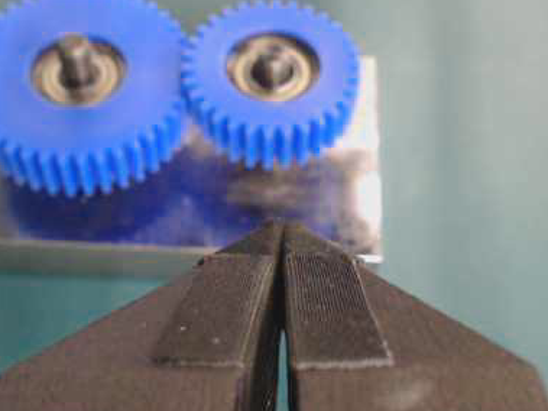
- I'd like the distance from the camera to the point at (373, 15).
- Somewhere near 17.0 inches.
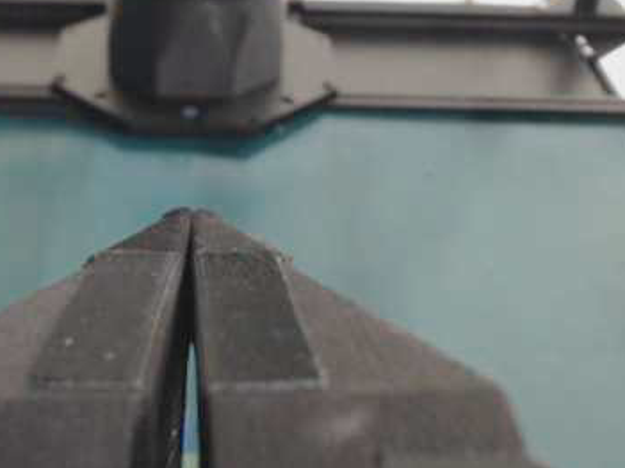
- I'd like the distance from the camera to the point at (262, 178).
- Somewhere near 26.2 inches.
